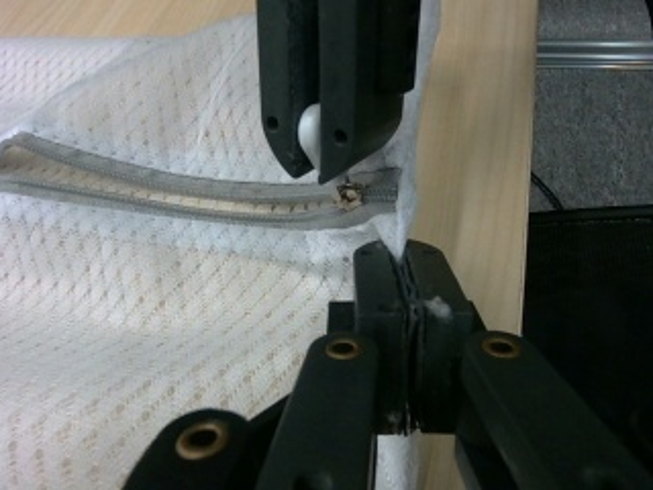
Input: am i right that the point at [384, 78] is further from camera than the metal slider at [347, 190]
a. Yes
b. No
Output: b
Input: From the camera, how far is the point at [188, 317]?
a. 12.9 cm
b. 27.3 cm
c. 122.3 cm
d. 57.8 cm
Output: a
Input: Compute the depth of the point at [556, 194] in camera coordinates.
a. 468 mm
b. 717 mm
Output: b
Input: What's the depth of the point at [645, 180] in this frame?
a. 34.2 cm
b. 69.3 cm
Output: b
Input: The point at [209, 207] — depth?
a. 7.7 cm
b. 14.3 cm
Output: b
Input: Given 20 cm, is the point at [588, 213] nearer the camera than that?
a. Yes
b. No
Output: b
